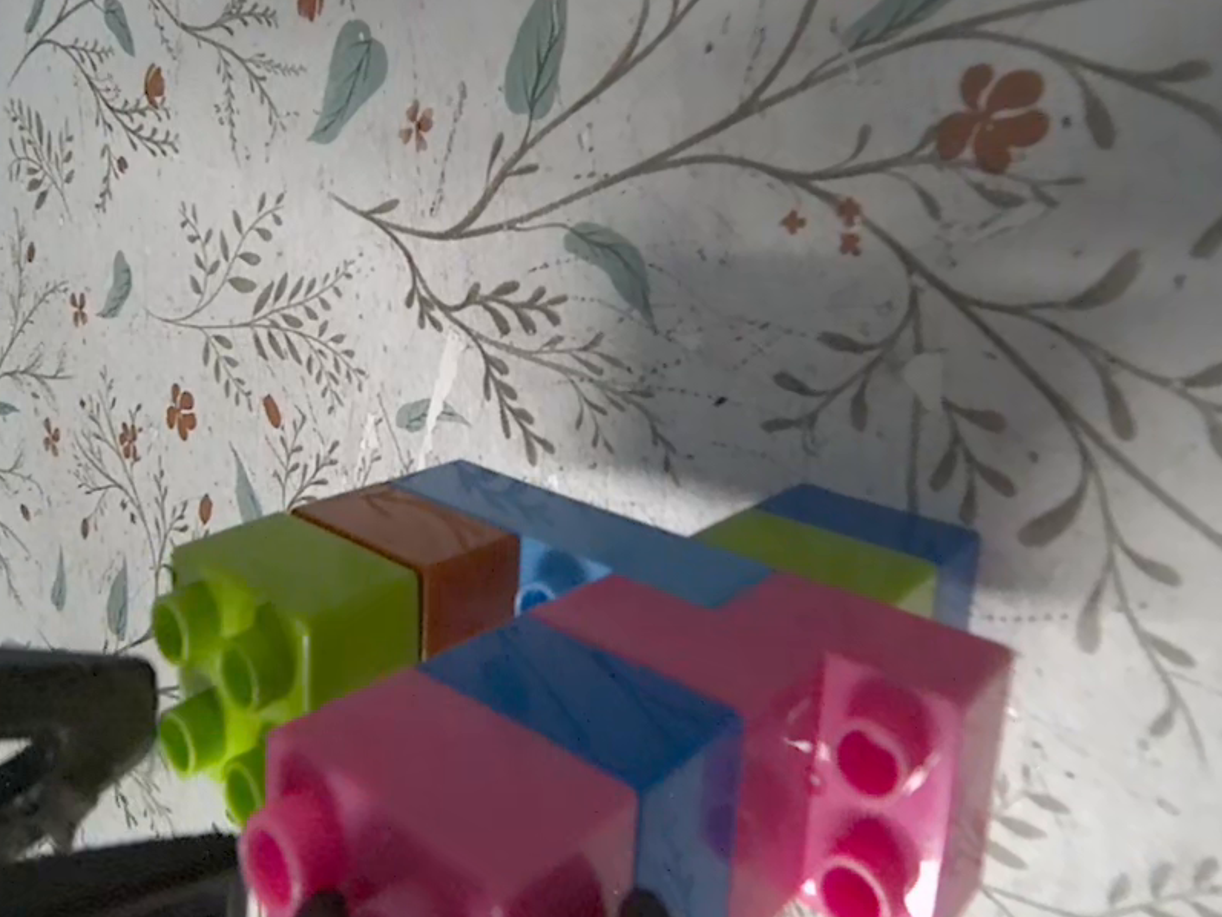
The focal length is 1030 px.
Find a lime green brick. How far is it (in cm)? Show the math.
Position in the image: (791, 548)
Edges: (720, 523), (937, 592)
Apparent size = sqrt((937 - 720)^2 + (592 - 523)^2) = 228 px
Real size: about 3.3 cm
Distance = focal length * real size / apparent size = 1030 * 3.3 / 228 = 14.9 cm
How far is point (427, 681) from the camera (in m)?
0.109
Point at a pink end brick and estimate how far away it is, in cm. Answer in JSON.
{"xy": [914, 681], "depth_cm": 11.6}
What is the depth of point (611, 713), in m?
0.106
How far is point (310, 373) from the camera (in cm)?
26.4
